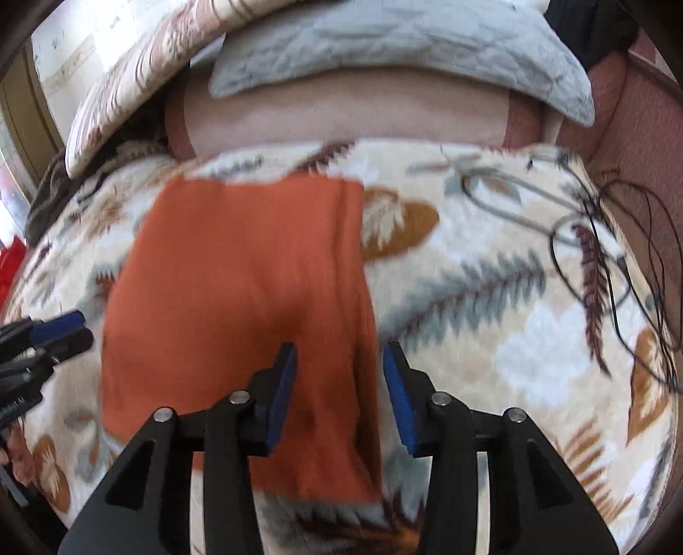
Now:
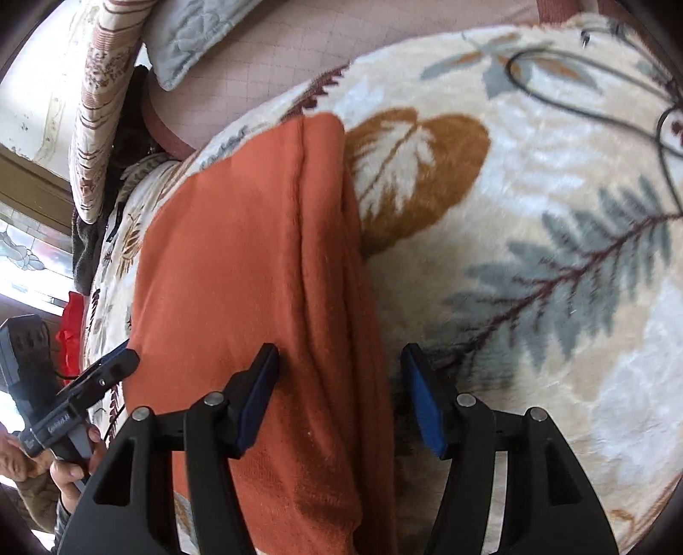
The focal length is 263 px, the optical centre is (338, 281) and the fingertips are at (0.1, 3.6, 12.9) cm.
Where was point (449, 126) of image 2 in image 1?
[416, 208]
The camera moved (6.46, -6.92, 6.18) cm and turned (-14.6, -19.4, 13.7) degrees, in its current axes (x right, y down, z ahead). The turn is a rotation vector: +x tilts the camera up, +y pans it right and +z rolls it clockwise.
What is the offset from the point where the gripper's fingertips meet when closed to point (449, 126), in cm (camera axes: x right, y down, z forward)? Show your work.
Match in image 1: (416, 208)
Lens distortion: too large to triangulate
Estimated depth ≈ 13.9 cm
Right of the camera ≈ 7.2 cm
Down from the camera ≈ -10.1 cm
Offset = (right, down, depth) - fingertips = (7.2, -10.1, 13.9) - (0.1, 3.6, 12.9) = (7.1, -13.7, 1.0) cm
If I closed now, would that point be between the fingertips? no
